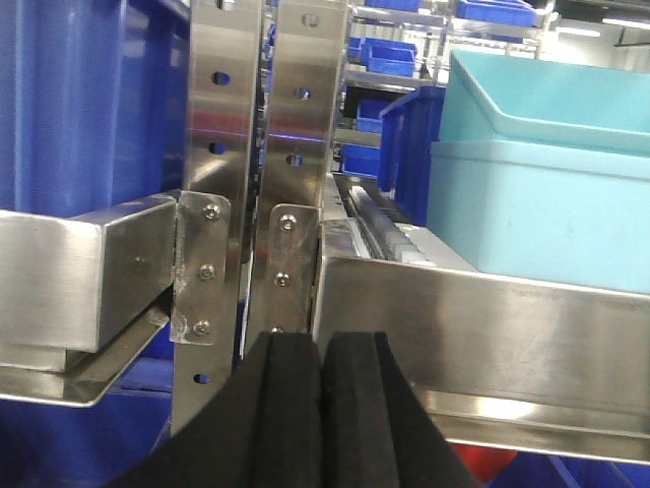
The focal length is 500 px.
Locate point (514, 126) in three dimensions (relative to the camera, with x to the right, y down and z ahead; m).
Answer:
(0.146, -0.070, 0.368)

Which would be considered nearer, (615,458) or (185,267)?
(615,458)

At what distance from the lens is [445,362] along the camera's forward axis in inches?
10.94

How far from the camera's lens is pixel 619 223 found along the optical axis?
32.4 centimetres

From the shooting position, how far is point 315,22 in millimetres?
345

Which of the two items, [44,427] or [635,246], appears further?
[44,427]

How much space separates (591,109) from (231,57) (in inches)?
17.44

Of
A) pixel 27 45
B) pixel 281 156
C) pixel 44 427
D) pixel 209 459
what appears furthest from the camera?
pixel 44 427

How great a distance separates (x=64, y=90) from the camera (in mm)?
285

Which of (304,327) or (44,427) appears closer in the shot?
(304,327)

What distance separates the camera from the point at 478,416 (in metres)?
0.286

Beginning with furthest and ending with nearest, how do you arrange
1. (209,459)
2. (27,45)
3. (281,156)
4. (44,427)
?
(44,427) → (281,156) → (27,45) → (209,459)

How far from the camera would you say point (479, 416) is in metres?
0.286

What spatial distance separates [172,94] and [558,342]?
338mm

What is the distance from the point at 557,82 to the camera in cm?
57.6

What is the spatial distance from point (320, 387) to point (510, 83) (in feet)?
1.849

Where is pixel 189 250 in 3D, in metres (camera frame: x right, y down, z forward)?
(-0.095, 0.022, 0.385)

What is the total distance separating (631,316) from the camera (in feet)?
0.938

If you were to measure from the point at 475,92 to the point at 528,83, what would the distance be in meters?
0.209

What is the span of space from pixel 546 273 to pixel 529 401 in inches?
2.93

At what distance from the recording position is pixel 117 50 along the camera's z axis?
30.7 centimetres

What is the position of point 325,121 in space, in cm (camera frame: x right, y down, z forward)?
(0.9, -7.3, 36.4)

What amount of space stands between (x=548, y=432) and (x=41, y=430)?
0.860 m
